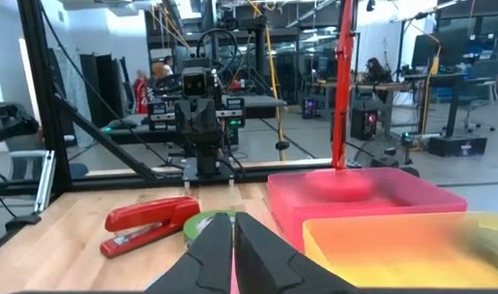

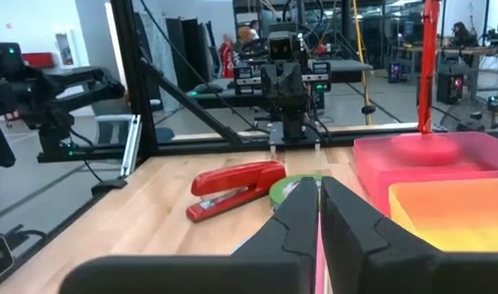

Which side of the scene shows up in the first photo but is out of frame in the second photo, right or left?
Right
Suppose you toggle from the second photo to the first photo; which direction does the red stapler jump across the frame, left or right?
Left
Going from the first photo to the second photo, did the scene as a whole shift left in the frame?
No
